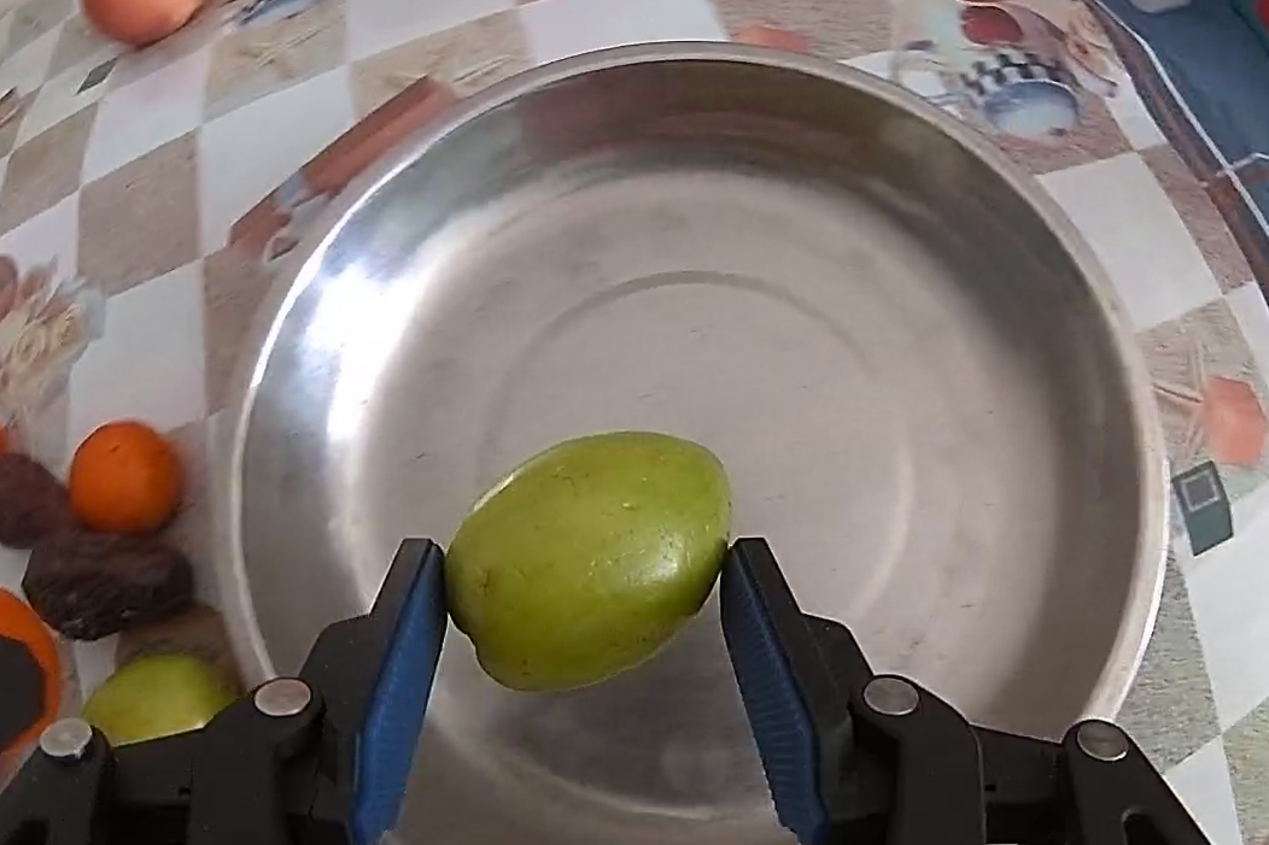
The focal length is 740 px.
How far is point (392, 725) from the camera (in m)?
0.077
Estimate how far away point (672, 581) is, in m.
0.105
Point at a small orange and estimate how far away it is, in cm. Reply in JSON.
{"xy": [128, 477], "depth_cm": 18.0}
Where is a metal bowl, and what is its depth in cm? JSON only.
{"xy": [771, 260], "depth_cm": 20.3}
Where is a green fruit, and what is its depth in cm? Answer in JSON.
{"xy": [596, 549], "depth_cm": 10.3}
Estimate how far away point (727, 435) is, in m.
0.187
